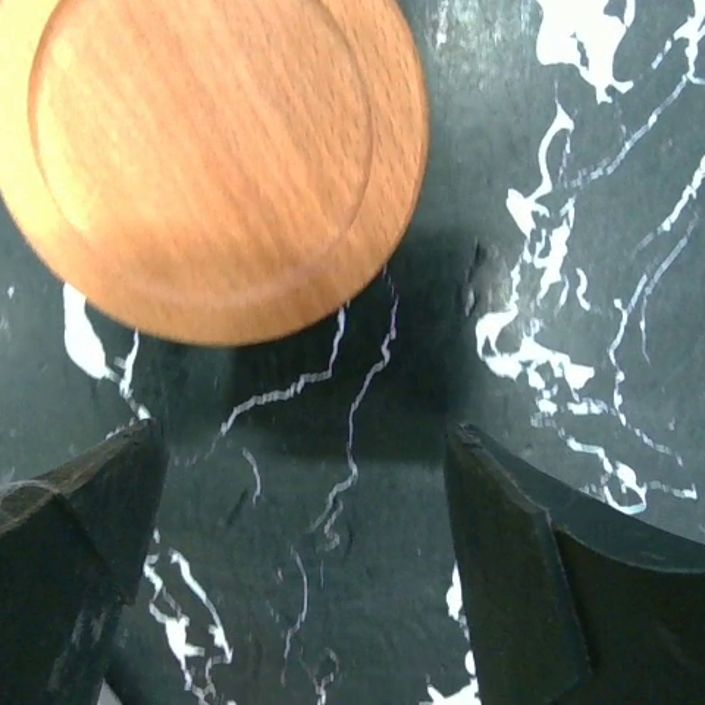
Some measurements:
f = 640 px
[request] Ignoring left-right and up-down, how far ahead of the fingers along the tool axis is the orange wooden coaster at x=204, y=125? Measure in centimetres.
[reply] Roughly 3.6 cm
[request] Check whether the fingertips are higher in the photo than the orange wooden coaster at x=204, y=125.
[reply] No
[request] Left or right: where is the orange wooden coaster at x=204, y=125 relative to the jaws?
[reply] Left
